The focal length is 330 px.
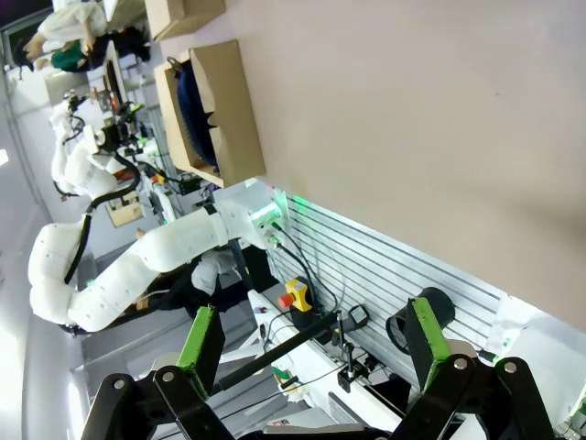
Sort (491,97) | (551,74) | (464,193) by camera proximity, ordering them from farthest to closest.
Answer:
1. (464,193)
2. (491,97)
3. (551,74)

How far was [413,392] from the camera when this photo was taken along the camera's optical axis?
0.685 m

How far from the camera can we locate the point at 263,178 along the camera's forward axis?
62.2 cm

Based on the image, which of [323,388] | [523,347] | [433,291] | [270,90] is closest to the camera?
[523,347]

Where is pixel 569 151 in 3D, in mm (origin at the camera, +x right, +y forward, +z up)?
(199, 177, 54)

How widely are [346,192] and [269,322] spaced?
75.4 centimetres

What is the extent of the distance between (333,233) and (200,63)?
18.31 inches

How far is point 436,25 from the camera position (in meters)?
0.223

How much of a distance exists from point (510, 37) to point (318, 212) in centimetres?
61.8

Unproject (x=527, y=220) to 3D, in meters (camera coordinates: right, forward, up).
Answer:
(0.195, 0.230, 0.005)

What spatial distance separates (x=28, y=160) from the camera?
4784mm

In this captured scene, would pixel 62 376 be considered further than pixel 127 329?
No

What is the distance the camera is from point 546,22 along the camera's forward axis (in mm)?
147

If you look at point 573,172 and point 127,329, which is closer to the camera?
point 573,172

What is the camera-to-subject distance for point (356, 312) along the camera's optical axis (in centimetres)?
77.0

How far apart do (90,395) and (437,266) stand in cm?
450.8

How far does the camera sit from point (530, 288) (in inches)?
9.69

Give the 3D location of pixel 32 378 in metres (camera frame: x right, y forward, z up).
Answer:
(-2.691, 2.411, -1.560)

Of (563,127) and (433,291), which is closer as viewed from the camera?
(563,127)

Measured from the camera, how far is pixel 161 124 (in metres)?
2.075

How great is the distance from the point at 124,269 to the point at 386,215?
2.100 feet

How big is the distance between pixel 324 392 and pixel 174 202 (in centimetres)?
200.0

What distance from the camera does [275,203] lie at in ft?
2.955
